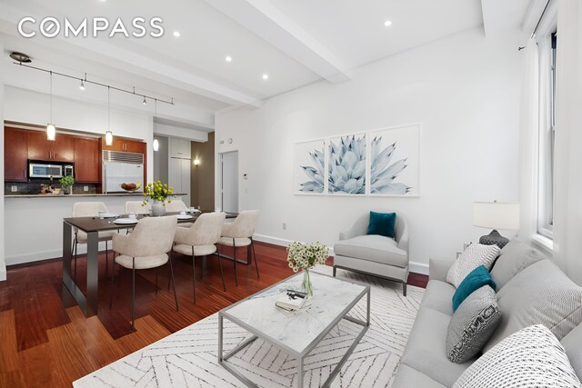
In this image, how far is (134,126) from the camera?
5.69m

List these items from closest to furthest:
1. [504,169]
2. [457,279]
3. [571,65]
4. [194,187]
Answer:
[571,65] < [457,279] < [504,169] < [194,187]

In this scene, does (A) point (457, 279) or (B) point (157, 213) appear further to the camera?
(B) point (157, 213)

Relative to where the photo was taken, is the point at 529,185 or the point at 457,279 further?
the point at 529,185

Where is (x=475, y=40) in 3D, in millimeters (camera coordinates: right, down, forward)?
(2366, -1974, 3168)

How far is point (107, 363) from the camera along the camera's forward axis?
1.73 meters

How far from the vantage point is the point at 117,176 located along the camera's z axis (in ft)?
18.4

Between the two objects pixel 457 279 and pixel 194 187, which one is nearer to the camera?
pixel 457 279

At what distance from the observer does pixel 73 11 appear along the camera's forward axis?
286 centimetres

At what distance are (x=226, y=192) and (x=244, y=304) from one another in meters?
5.19

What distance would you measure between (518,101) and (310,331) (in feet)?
11.5

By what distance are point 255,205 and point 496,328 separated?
5.03 metres

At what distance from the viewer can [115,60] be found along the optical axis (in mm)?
3510

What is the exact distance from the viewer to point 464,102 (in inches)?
128

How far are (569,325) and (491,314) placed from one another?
0.81 ft

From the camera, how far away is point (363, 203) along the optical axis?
4133mm

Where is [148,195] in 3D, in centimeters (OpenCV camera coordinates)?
(-194, 2, 336)

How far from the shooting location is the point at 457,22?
3096 mm

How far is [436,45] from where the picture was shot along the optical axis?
136 inches

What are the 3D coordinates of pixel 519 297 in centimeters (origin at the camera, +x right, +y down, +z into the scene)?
(108, 49, 116)

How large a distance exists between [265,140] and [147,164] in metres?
2.99

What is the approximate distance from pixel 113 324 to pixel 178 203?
238cm

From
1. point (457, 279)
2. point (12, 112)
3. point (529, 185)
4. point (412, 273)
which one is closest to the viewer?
point (457, 279)
